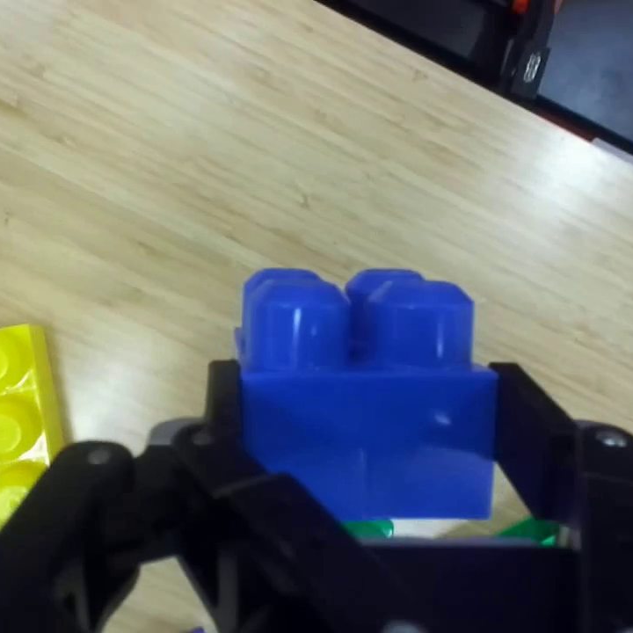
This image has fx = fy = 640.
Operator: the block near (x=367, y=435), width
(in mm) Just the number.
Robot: 60
